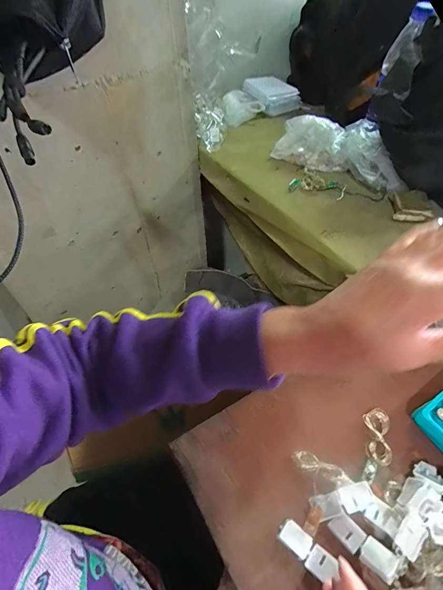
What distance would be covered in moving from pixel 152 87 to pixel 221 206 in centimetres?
27.7

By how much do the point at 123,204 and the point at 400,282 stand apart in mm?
593

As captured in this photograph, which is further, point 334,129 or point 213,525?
point 334,129

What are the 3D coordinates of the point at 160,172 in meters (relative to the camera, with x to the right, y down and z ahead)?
(-0.130, -0.260, 0.678)

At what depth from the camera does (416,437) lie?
13.11 inches

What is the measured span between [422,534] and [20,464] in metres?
0.30

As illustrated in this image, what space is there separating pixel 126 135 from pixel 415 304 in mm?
585

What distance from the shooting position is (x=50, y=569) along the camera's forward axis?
0.19 m

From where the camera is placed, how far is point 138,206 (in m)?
0.69

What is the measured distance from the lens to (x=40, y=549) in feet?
0.60

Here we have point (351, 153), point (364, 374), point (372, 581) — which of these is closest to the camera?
point (372, 581)

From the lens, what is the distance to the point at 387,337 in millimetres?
192

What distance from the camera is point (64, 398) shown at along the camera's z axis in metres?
0.23

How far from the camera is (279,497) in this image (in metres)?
0.29

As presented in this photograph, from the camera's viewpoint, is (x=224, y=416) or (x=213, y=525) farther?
(x=224, y=416)

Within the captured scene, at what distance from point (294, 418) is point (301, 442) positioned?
0.084 feet

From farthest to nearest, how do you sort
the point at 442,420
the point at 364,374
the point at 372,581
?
1. the point at 364,374
2. the point at 442,420
3. the point at 372,581

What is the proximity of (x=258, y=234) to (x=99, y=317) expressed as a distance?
461 mm

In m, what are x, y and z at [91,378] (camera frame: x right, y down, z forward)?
(-0.097, 0.062, 0.238)

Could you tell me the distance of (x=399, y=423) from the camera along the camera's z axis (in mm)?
343

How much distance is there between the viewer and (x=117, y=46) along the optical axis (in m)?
0.52

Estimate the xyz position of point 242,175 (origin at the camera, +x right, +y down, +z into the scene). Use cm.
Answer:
(4.2, -23.7, 63.1)
